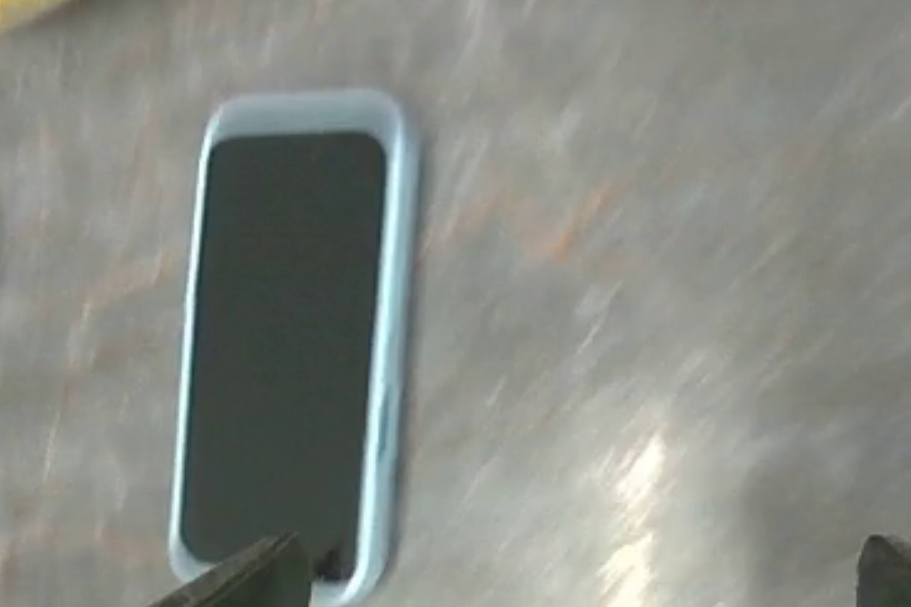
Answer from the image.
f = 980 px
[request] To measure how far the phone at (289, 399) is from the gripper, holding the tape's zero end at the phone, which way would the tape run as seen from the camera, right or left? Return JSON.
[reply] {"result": "right"}
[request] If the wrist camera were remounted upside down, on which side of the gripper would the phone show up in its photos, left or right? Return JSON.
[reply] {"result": "right"}
